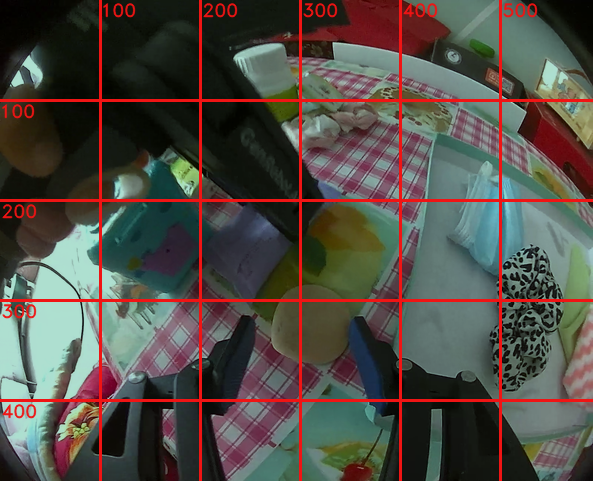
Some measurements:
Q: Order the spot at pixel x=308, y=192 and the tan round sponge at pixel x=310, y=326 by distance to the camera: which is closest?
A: The spot at pixel x=308, y=192
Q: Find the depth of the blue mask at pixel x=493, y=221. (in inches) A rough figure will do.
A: 5 inches
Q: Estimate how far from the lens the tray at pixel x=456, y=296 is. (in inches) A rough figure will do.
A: 5 inches
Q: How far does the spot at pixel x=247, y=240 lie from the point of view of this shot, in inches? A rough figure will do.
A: 6 inches
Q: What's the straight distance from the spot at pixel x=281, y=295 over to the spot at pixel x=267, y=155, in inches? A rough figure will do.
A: 4 inches
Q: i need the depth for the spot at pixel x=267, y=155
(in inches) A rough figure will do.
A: 2 inches
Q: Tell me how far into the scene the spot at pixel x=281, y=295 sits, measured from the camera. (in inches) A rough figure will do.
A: 6 inches
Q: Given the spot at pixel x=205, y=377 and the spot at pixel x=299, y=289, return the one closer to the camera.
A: The spot at pixel x=205, y=377
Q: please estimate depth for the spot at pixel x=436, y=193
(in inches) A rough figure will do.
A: 6 inches
